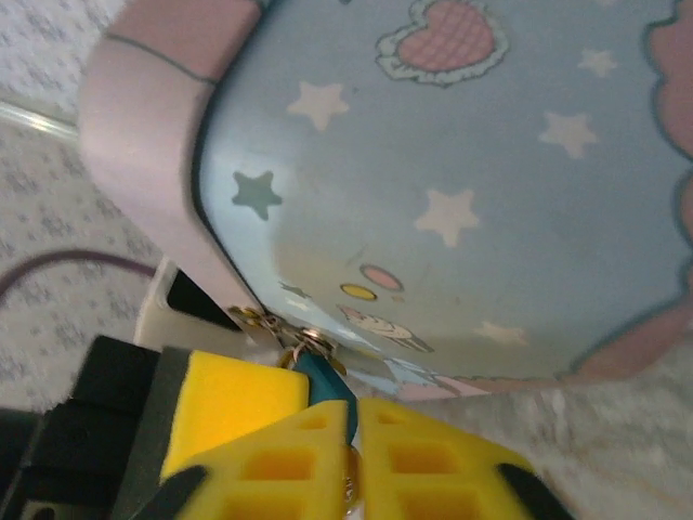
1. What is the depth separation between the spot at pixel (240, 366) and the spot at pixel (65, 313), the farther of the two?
0.560 m
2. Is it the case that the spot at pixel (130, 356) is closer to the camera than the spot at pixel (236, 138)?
No
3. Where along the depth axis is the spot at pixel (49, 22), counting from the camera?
0.567 m
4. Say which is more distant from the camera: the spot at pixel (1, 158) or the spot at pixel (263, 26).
The spot at pixel (1, 158)
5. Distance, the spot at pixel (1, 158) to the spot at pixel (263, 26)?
0.854 m
